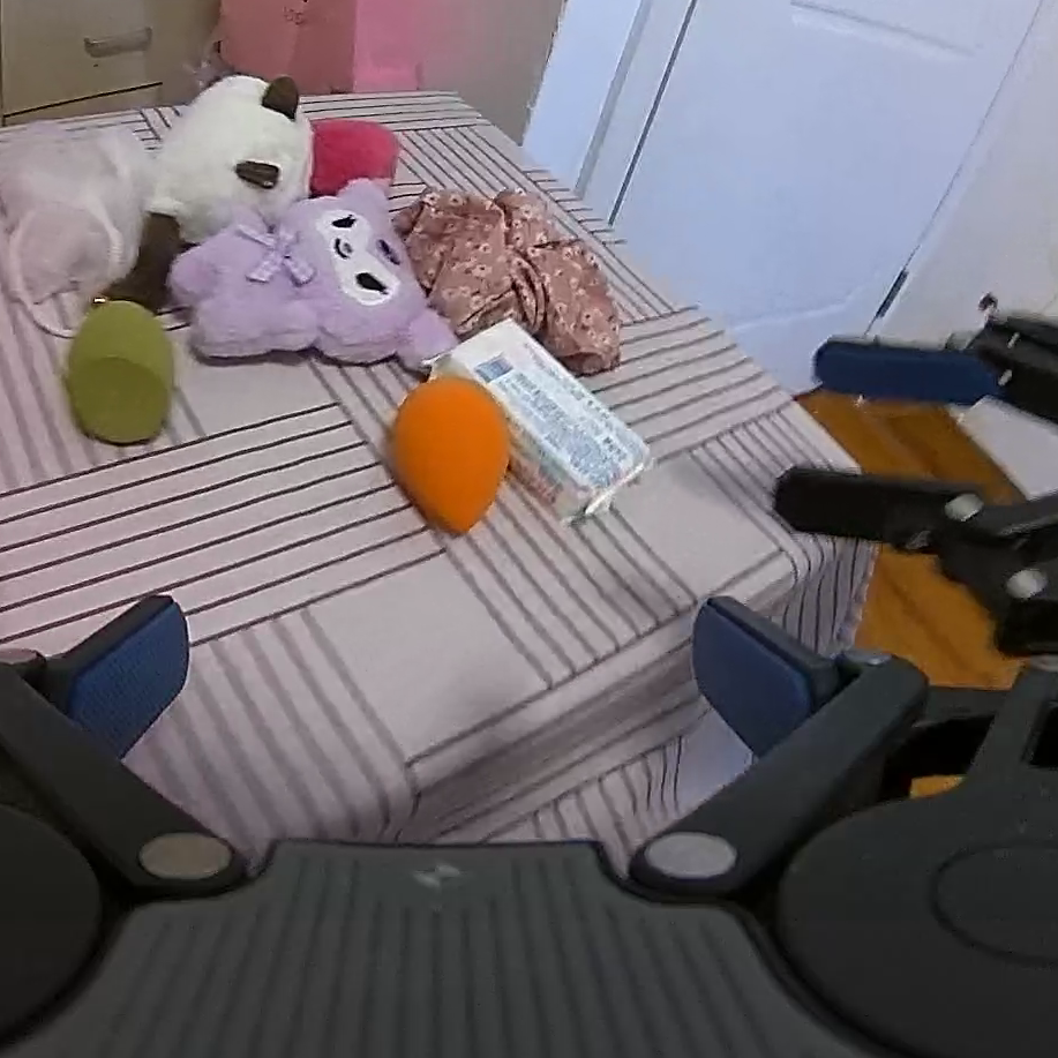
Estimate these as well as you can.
> In a left-right flipped copy of this picture, which side would the green sponge at pixel (122, 375) be on relative to the purple plush at pixel (307, 283), right or left?
right
> At the same distance, could all of the floral cloth at pixel (526, 271) be captured in a frame sized to just contain the green sponge at pixel (122, 375)?
no
> From the camera's view, does putting your hand on the left side of the orange egg-shaped sponge at pixel (451, 444) and pushing move the orange egg-shaped sponge at pixel (451, 444) toward the green sponge at pixel (122, 375)?
no
> After mirroring the image left-to-right, is the red pompom at pixel (353, 150) on the right or left side?
right
> Which image half, left or right, should the arm drop a lid in so it is on the other side from the white plush at pixel (226, 156)?
right
